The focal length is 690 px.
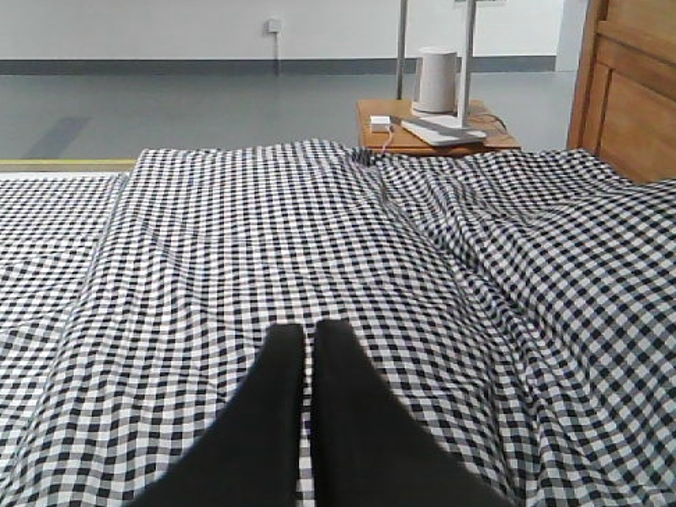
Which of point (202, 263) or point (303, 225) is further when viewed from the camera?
point (303, 225)

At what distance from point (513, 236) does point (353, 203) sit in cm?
28.0

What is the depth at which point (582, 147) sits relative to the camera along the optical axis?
1.665 m

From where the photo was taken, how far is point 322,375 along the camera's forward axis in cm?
10.4

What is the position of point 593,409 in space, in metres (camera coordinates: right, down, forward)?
(0.277, 0.169, 0.783)

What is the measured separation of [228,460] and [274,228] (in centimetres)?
102.6

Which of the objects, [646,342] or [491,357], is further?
[491,357]

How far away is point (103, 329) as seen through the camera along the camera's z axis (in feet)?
2.742

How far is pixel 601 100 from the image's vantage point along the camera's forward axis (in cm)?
155.0

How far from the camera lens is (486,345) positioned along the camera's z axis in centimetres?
87.3

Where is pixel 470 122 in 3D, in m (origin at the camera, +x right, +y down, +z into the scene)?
(0.369, -0.365, 1.916)

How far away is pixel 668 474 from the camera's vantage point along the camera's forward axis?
0.665 metres

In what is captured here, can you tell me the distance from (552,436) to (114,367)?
18.64 inches

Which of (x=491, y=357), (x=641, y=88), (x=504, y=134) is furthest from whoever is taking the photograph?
(x=504, y=134)

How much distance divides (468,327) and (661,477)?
277 millimetres

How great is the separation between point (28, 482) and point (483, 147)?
141.4 centimetres

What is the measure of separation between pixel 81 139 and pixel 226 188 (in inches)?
99.46

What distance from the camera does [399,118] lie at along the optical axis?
1961 millimetres

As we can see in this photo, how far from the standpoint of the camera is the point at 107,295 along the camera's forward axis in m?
0.918

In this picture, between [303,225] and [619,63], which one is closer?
[303,225]

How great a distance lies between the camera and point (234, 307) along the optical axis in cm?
87.0

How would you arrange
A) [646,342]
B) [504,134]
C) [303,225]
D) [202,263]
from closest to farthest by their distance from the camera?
[646,342] → [202,263] → [303,225] → [504,134]

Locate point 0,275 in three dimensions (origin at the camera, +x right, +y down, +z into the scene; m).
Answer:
(-0.549, 0.036, 1.105)
